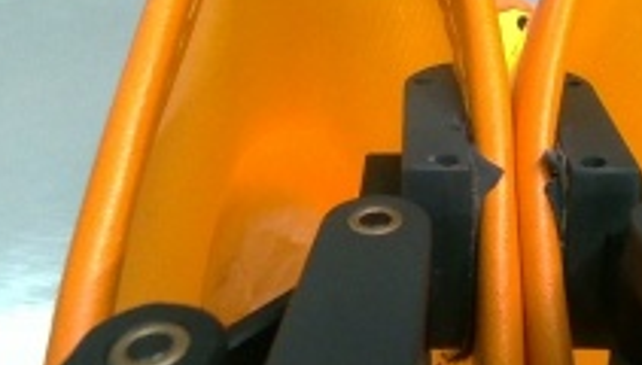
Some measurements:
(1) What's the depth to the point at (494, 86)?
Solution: Roughly 9.6 centimeters.
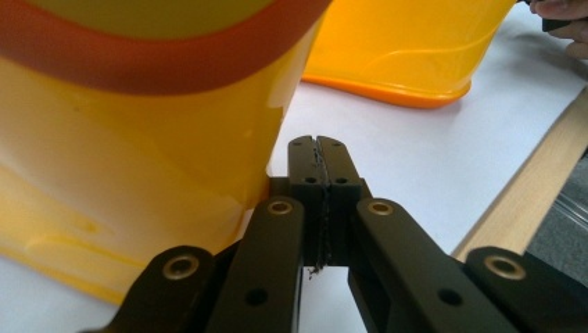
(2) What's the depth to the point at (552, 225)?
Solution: Roughly 99.3 centimeters.
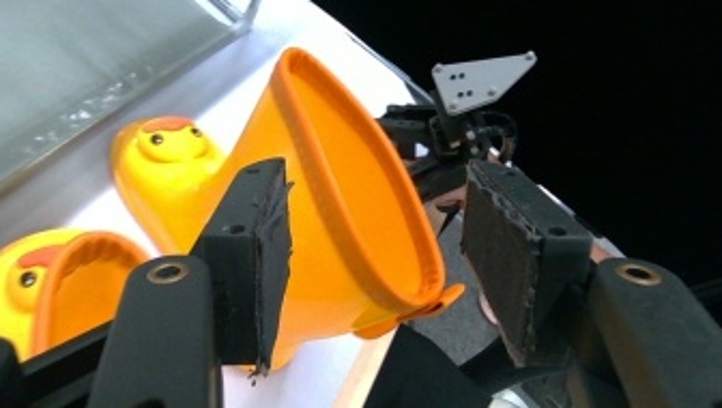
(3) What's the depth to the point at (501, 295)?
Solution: Roughly 9.3 centimeters.
